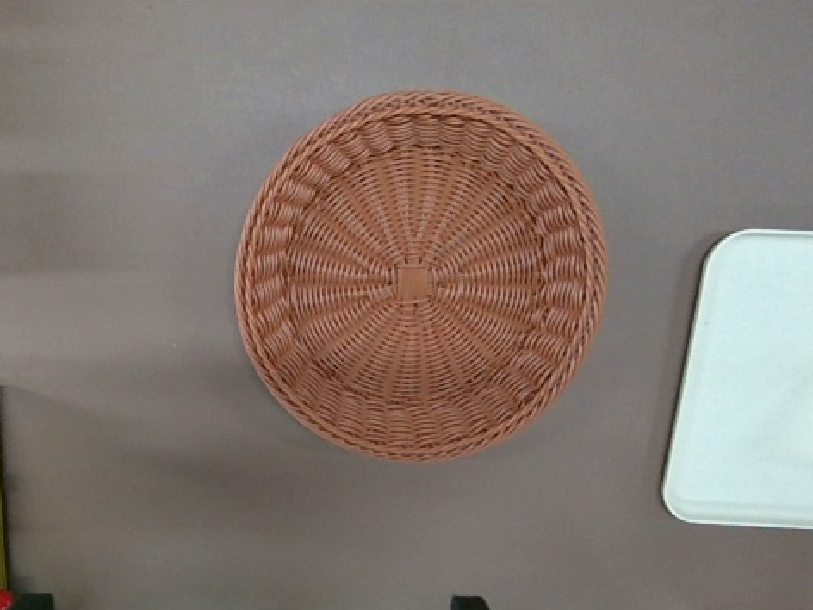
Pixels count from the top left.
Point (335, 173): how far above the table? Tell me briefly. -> Point (335, 173) is 2.3 centimetres above the table.
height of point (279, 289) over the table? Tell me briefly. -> Point (279, 289) is 2.4 centimetres above the table.
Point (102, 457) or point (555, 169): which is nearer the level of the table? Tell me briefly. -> Of point (102, 457) and point (555, 169), point (102, 457) is lower.
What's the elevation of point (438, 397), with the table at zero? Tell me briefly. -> Point (438, 397) is 1.6 centimetres above the table.
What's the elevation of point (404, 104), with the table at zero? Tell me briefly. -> Relative to the table, the height of point (404, 104) is 6.0 centimetres.
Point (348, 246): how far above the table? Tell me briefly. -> Measured up from the table, point (348, 246) is at 1.6 centimetres.
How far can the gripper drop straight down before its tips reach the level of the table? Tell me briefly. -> The tool tip's height over the table is 44.9 centimetres.
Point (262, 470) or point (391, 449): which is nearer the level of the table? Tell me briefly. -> The one that's lower is point (262, 470).
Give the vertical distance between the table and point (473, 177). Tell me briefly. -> Relative to the table, the height of point (473, 177) is 1.6 centimetres.
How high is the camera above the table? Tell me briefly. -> The camera is 59.2 centimetres above the table.
